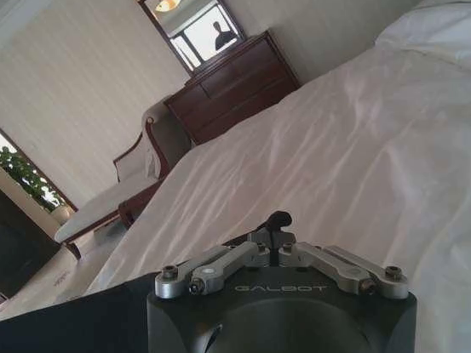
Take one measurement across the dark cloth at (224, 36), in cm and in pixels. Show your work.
True size ≈ 19.9 cm
Endpoints: (215, 43), (232, 31)
Size in pixels = √((232 - 215)² + (43 - 31)²) = 21 px
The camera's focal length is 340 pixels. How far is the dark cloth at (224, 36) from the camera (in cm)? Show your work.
Depth = focal length × true size / size in pixels = 340 × 19.9 / 21 = 322.2 cm
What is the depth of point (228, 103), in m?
3.064
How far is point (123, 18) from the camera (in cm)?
328.5
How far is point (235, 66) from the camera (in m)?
2.922
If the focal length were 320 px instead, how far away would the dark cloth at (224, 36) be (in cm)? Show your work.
Depth = focal length × true size / size in pixels = 320 × 19.9 / 21 = 303.2 cm
